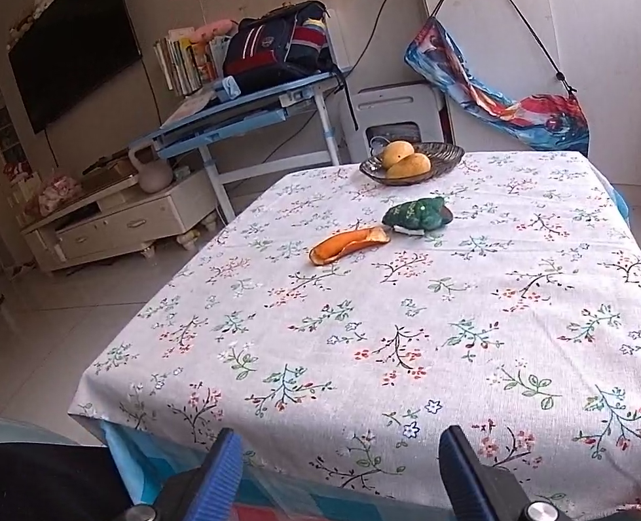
### the depth at point [126, 217]?
A) 0.48 metres
B) 3.61 metres
C) 0.95 metres
D) 1.85 metres
D)

### ok so point [341, 113] and point [299, 425], which one is further away from the camera in this shot
A) point [341, 113]
B) point [299, 425]
A)

### Say the depth of point [217, 73].
A) 1.01 metres
B) 2.48 metres
C) 1.58 metres
C)

### What's the depth to point [169, 154]?
A) 0.49 metres
B) 1.46 metres
C) 0.85 metres
B)

### Judging by depth only, is point [49, 370] nearer to the viewer than point [570, 479]?
A) No
B) Yes
A)

### For the log: distance between point [570, 479] and point [341, 113]?
A) 0.64 metres
B) 2.11 metres
C) 1.42 metres
D) 0.96 metres
C)

